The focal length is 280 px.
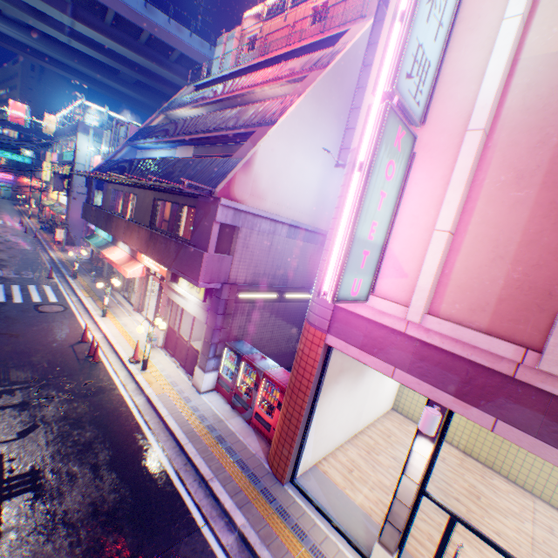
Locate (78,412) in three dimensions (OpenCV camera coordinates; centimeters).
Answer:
(-625, 416, 868)

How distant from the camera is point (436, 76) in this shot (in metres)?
5.49

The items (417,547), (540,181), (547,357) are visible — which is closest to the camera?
(547,357)

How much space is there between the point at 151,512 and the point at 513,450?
12.0m

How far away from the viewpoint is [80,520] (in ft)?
19.4

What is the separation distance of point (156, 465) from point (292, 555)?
13.3ft

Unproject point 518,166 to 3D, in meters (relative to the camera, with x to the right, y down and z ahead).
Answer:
(3.96, -1.87, 4.62)

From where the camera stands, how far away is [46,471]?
6.73m

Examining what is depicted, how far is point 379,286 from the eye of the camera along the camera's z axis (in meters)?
6.12

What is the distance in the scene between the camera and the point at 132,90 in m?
48.7

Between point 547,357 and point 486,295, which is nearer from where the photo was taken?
point 547,357

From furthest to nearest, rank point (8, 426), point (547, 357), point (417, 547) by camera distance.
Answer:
point (8, 426) > point (417, 547) > point (547, 357)

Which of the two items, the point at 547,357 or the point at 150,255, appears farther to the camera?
the point at 150,255

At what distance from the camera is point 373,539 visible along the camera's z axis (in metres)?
6.81

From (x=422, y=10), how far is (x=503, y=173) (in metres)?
2.90

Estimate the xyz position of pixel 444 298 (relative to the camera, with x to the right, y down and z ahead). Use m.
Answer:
(3.11, 0.37, 5.26)

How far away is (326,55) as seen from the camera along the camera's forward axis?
1230 centimetres

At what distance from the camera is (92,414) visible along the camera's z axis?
875cm

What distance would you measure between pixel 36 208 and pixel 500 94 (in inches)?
2890

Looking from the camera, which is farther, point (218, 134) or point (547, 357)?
point (218, 134)

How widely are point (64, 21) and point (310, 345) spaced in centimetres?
4406

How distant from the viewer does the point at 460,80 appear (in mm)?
5254

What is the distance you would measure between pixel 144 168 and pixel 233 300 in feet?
32.0
